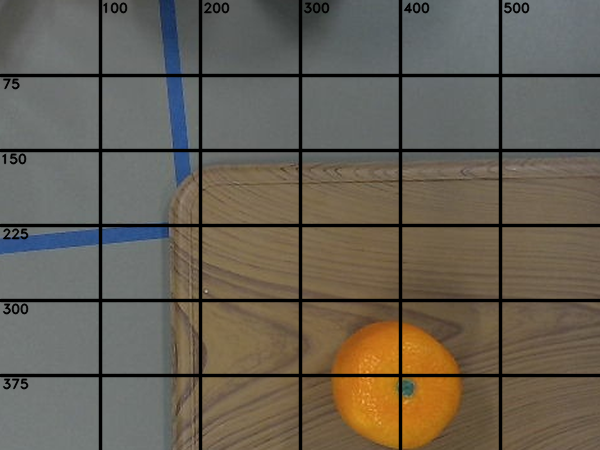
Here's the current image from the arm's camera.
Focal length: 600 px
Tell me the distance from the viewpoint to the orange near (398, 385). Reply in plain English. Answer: Looking through the camera, the orange near (398, 385) is about 32.8 centimeters away.
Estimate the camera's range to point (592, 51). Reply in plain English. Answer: From the lens, point (592, 51) is about 42.4 centimeters away.
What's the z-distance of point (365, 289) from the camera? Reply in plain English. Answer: As far as I can tell, point (365, 289) is 38.3 centimeters from the camera.
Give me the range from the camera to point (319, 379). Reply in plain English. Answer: Measured from the camera, point (319, 379) is 37.3 centimeters away.
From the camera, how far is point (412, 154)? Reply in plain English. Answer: Along the camera's viewing axis, point (412, 154) is 40.3 centimeters out.
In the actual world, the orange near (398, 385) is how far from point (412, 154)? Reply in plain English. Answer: Going straight from the orange near (398, 385) to point (412, 154) covers 15.6 centimeters.
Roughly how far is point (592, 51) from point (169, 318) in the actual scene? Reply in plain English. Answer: The vector from point (592, 51) to point (169, 318) has a length of 33.7 centimeters.
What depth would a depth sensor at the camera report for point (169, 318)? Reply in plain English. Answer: The z-distance from the camera to point (169, 318) is 37.4 centimeters.
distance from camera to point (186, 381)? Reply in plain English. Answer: Along the camera's viewing axis, point (186, 381) is 36.6 centimeters out.
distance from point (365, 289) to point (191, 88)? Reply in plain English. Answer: Measured point to point, point (365, 289) and point (191, 88) are 17.4 centimeters apart.
